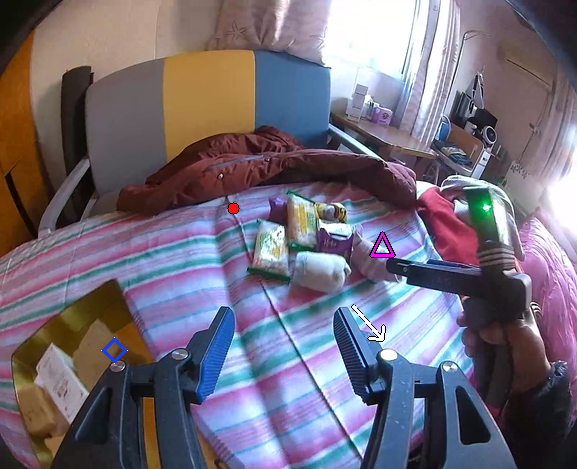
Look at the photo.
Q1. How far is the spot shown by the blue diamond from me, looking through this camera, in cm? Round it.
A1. The spot shown by the blue diamond sits about 17 centimeters away.

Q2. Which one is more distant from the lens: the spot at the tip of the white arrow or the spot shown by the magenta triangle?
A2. The spot shown by the magenta triangle is further.

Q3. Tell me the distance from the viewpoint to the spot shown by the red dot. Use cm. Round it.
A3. Depth: 41 centimeters.

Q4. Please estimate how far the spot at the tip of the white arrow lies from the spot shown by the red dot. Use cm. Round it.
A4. Around 33 centimeters, point to point.

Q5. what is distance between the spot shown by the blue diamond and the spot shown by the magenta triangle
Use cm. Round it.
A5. Looks like 46 centimeters.

